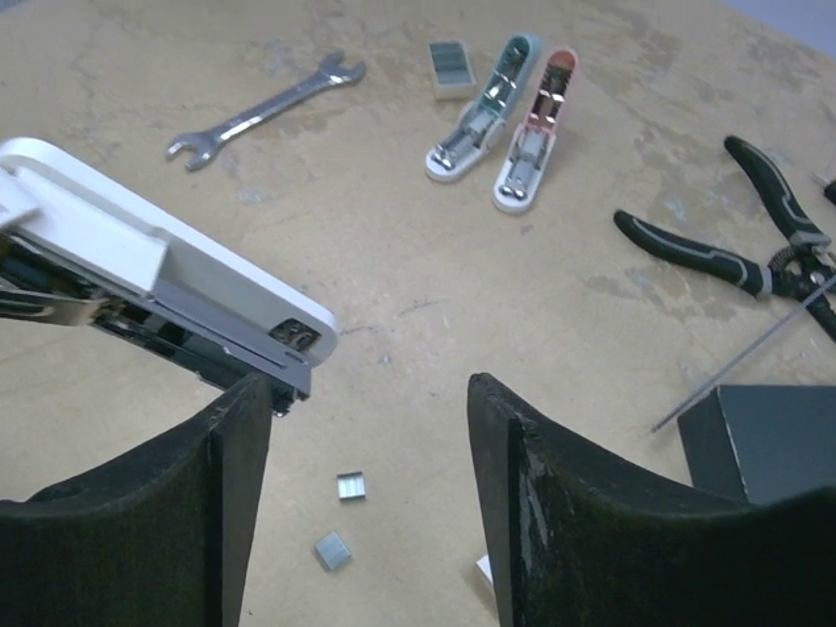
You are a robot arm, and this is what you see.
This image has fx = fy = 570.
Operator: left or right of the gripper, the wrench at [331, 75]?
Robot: Left
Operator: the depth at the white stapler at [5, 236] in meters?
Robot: About 0.116 meters
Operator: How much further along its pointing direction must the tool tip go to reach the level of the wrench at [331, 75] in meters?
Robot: About 0.356 meters
